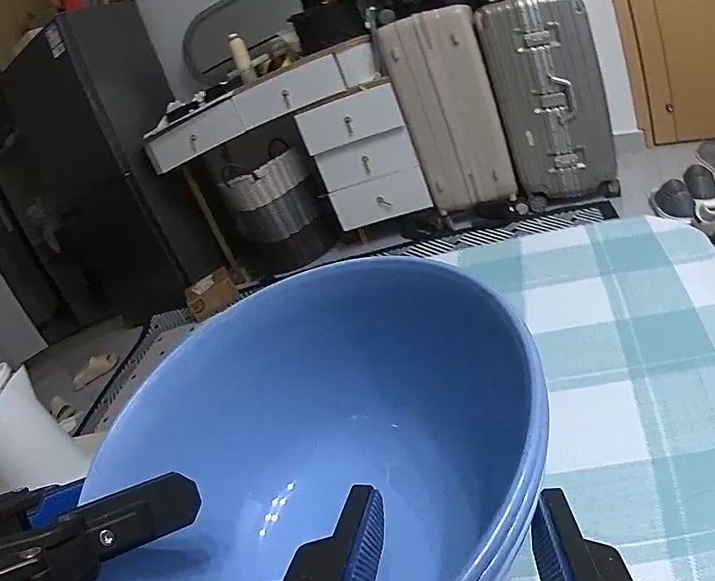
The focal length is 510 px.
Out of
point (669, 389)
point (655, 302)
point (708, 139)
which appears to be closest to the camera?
point (669, 389)

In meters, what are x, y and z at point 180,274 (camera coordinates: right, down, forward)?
(-0.884, -0.105, 2.414)

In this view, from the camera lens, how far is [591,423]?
34.4cm

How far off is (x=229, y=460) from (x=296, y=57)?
2020 mm

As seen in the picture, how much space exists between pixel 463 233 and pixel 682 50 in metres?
1.586

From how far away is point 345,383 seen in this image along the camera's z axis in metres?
0.183

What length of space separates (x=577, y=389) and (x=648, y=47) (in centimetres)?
242.6

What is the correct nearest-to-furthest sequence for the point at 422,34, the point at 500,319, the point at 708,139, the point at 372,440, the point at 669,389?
the point at 500,319, the point at 372,440, the point at 669,389, the point at 422,34, the point at 708,139

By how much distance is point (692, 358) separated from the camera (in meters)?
0.349

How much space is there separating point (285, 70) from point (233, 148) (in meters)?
0.585

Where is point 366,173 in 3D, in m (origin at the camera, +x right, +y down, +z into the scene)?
(0.024, -0.477, 2.025)

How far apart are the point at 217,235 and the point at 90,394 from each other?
0.977 meters

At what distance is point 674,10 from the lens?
74.12 inches

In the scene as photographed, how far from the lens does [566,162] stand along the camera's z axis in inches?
69.36

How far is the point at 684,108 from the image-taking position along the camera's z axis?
2.113 meters

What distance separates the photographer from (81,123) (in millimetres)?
2068

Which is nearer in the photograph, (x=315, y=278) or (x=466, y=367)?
(x=466, y=367)

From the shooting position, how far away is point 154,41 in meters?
2.374

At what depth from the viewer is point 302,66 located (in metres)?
1.820

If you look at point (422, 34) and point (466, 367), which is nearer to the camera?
point (466, 367)

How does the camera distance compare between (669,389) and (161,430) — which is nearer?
(161,430)

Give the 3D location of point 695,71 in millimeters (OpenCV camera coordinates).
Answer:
(1638, -1233, 2003)

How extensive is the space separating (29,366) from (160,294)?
1565 millimetres
